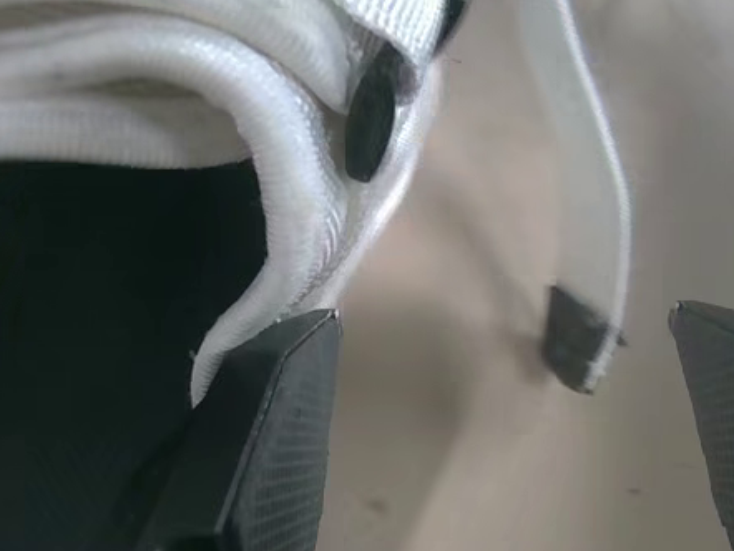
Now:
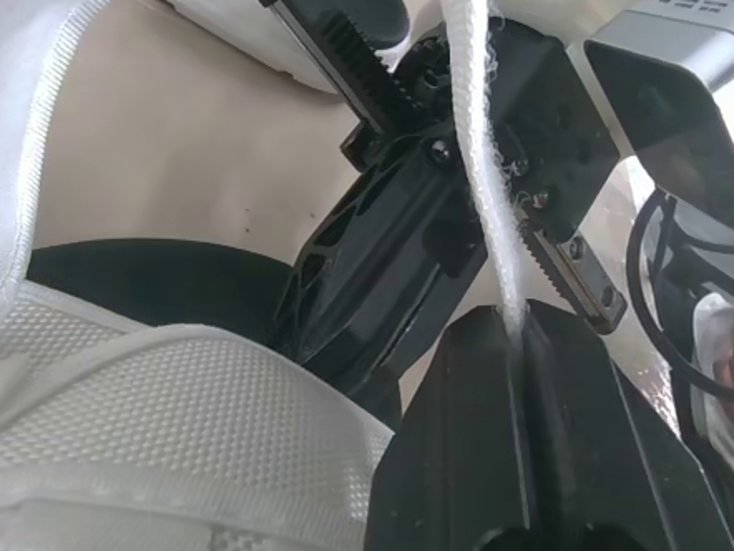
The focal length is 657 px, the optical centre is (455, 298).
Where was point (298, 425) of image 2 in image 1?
out of view
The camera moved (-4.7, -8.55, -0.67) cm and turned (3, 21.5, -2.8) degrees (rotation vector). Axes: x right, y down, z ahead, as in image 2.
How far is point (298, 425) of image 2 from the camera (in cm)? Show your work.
Same point in image 1: out of view, so can't triangulate
Estimated depth ≈ 9.7 cm
